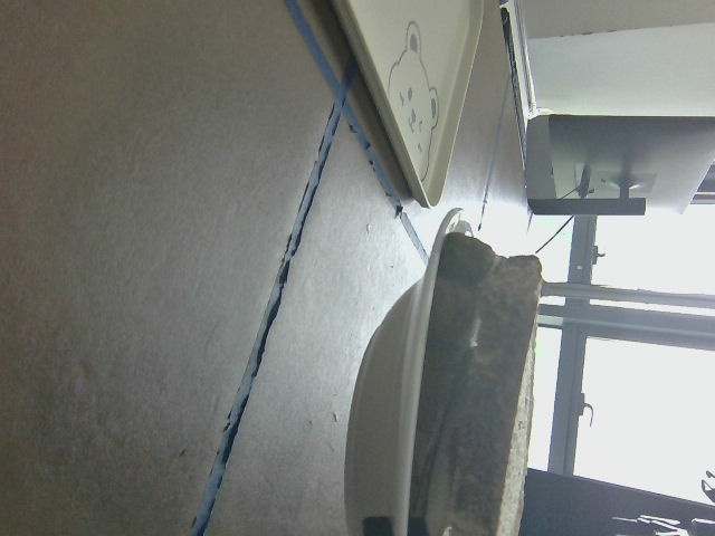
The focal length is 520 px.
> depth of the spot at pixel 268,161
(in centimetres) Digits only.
25.2
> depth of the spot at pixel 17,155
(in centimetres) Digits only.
14.4
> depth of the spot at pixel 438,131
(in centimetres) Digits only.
48.6
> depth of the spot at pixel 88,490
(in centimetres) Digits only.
17.0
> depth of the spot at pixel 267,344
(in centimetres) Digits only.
25.9
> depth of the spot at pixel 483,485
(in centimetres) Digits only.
15.7
